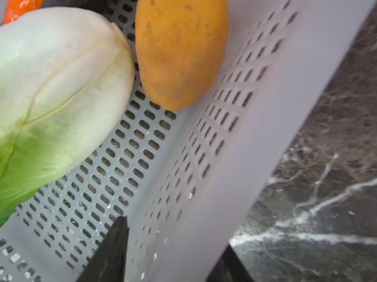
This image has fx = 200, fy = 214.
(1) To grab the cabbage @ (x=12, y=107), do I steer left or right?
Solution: Left.
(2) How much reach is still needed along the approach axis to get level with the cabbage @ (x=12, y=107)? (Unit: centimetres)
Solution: About 2.6 cm.
